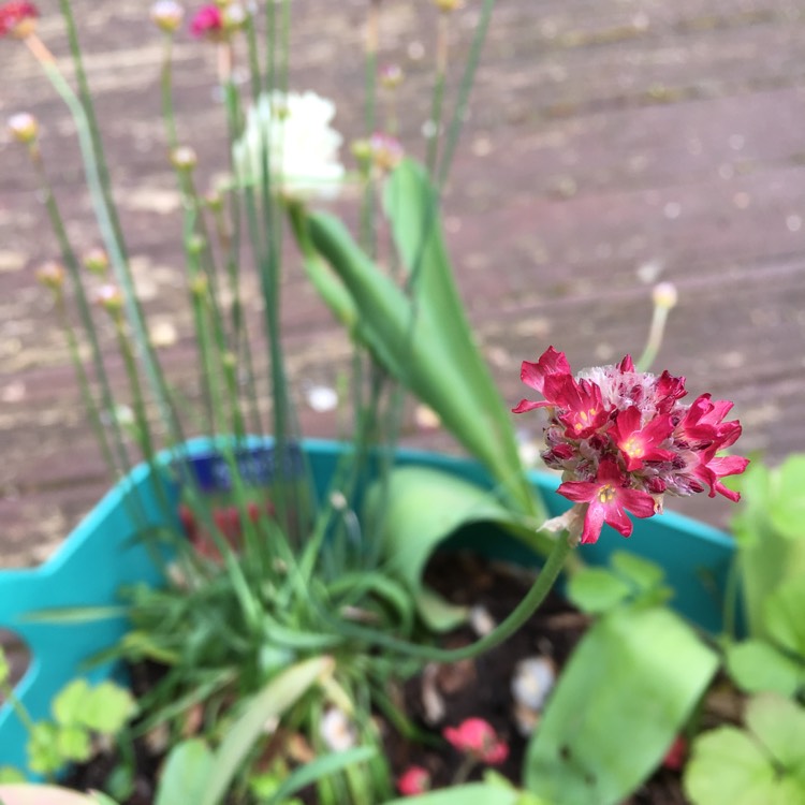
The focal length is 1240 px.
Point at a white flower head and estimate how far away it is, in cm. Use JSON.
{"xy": [292, 145], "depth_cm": 48.7}
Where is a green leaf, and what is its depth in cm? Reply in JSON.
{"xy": [427, 359], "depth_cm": 53.6}
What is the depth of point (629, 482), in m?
0.33
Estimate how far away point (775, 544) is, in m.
0.52
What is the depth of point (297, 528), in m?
0.61
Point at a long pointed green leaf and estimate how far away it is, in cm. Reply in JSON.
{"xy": [444, 294], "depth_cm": 55.1}
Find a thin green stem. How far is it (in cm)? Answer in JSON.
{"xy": [85, 311], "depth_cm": 50.2}
